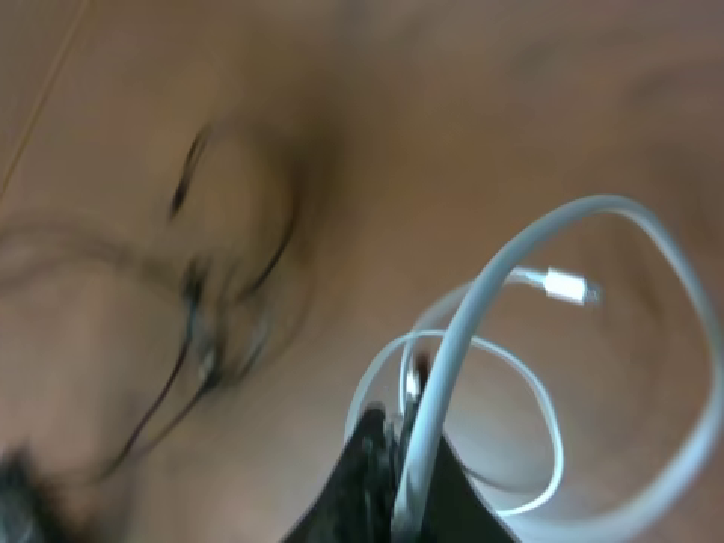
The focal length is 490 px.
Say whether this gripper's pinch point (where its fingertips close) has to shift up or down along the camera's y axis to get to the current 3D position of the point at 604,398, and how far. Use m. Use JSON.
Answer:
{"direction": "down", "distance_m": 0.042}

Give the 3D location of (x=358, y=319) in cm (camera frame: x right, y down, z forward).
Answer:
(-0.3, 3.8, 39.3)

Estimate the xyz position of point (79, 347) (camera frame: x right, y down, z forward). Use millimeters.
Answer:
(-343, 93, 609)

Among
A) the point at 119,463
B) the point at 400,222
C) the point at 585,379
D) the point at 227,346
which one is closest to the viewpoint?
the point at 585,379

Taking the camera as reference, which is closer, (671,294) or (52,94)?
(671,294)

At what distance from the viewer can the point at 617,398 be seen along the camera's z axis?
28.4 cm

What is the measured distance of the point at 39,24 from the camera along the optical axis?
0.74m

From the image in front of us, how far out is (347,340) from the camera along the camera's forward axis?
39.6 cm

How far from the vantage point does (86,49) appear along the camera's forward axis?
27.76 inches

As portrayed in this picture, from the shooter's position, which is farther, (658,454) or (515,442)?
(515,442)

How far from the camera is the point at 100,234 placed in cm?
61.8

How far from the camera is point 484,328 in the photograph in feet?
1.10

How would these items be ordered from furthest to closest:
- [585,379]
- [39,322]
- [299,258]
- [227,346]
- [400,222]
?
1. [39,322]
2. [227,346]
3. [299,258]
4. [400,222]
5. [585,379]

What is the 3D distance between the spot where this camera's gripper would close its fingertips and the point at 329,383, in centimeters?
31.1

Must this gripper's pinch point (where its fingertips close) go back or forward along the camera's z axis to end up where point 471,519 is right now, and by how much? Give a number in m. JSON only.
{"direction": "back", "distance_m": 0.038}

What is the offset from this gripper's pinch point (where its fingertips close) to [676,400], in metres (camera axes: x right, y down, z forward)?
(0.174, 0.039, 0.173)

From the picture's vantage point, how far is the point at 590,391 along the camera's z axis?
29.3 centimetres

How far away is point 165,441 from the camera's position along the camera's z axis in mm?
500

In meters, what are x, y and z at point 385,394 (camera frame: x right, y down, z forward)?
(0.018, 0.093, 0.370)

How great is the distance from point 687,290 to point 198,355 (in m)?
0.42

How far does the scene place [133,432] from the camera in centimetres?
52.9

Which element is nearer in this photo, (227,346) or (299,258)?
(299,258)

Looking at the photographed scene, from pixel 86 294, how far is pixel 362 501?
2.135ft

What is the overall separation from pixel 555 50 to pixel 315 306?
0.875ft

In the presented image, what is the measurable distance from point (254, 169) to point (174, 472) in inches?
12.06

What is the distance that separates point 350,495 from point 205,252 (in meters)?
0.47

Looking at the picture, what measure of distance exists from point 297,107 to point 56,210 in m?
0.43
